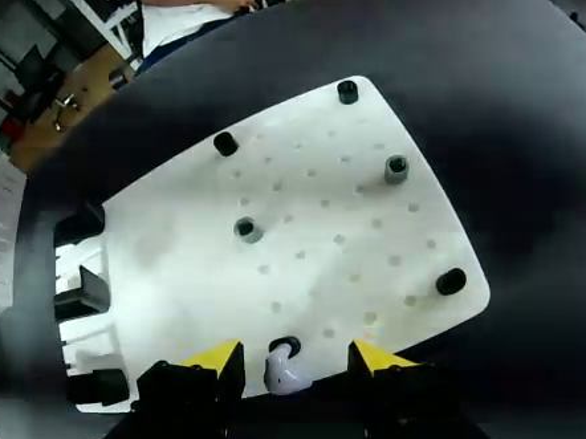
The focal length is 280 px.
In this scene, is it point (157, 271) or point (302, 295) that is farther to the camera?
point (157, 271)

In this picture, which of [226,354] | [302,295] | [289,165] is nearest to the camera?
[226,354]

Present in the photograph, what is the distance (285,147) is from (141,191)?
10.9 centimetres

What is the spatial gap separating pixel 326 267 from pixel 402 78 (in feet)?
0.459

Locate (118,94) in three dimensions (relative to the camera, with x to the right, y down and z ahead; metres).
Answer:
(-0.211, -0.156, 0.269)

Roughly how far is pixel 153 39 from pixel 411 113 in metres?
0.921

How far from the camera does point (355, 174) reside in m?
0.143

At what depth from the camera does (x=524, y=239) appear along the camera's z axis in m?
0.113

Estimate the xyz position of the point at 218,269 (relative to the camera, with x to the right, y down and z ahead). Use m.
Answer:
(-0.040, 0.026, 0.145)

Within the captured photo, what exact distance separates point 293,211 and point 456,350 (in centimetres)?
10.8

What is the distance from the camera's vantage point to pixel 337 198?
0.464 ft

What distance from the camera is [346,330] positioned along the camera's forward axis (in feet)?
0.389

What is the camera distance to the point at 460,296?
0.110 m

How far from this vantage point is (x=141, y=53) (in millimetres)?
767

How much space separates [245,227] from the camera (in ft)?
0.451

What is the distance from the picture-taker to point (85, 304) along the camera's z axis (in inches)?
5.46

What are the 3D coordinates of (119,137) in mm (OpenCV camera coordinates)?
(-169, -84, 229)

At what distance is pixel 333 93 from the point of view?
16.7cm

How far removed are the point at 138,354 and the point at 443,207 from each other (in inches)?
7.63

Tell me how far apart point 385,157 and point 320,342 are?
3.95 inches

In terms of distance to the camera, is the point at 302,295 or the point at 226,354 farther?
the point at 302,295

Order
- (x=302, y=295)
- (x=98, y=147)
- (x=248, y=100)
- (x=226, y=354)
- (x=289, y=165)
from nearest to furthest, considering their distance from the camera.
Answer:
(x=226, y=354)
(x=302, y=295)
(x=289, y=165)
(x=248, y=100)
(x=98, y=147)

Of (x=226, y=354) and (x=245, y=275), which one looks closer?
(x=226, y=354)
